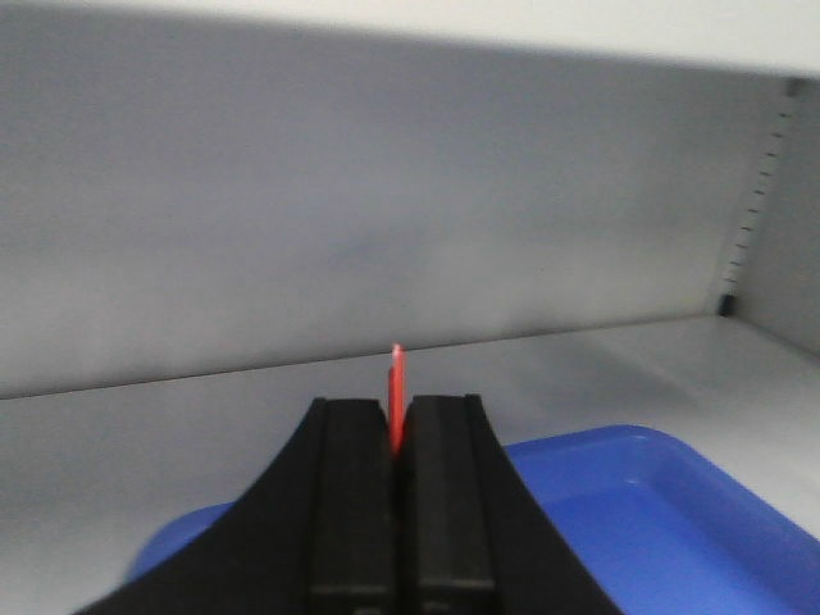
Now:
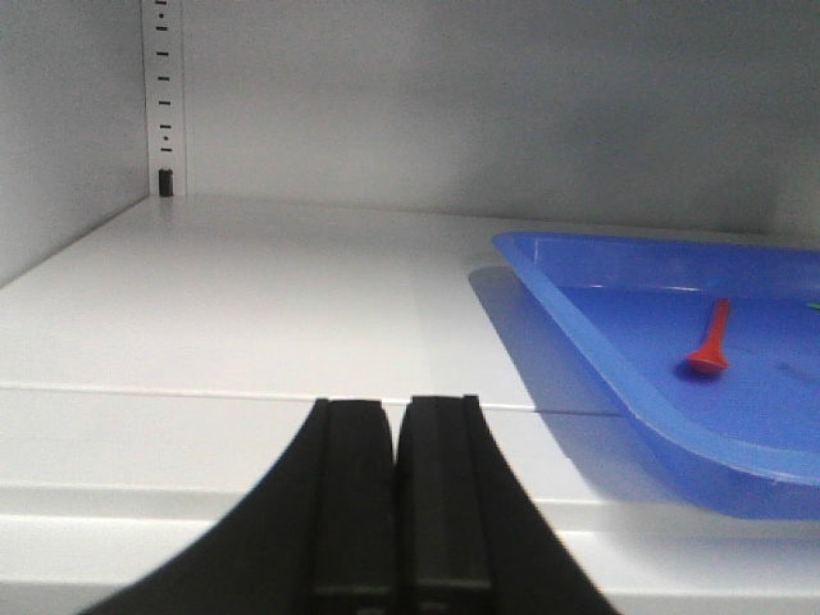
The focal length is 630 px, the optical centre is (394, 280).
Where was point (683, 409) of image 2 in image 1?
out of view
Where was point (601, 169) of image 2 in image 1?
[319, 303]
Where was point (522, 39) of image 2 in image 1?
[199, 175]
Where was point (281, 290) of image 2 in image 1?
out of view
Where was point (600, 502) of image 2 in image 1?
out of view
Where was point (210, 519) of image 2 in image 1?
out of view
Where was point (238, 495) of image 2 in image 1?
out of view
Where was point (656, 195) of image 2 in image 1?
[381, 319]
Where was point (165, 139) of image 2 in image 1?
out of view
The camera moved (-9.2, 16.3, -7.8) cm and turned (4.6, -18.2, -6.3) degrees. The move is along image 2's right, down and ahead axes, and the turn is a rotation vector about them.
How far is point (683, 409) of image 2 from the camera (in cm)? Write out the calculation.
Match in image 1: out of view, so can't triangulate
Depth by eye ≈ 25.1 cm
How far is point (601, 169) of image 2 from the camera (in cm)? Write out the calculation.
Match in image 1: (319, 303)
Lens distortion: small
Corrected for the turn = (319, 303) rotated by (-4.6, 18.2, 6.3) degrees = (516, 358)
Shift in y = 358 − 169 = 189 px
Pixels from centre = 358 − 280 = 78 px
Depth = (focal length × move down − pixels from centre × move ahead) / shift = (630 × 16.3 − 78 × (-7.8)) / 189 = (10269 − (-608.4)) / 189 = 10877.4 / 189 = 57.6 cm
